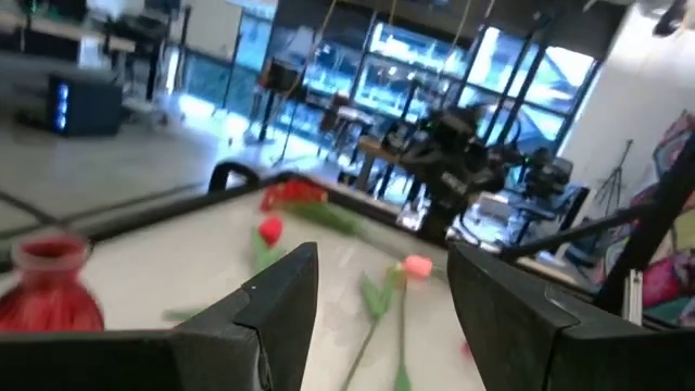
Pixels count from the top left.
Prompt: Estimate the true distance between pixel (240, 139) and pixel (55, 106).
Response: approx. 1786 mm

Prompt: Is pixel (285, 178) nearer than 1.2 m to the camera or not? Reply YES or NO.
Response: YES

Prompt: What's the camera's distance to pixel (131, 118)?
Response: approx. 3512 mm

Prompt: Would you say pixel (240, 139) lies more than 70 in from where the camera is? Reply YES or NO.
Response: YES

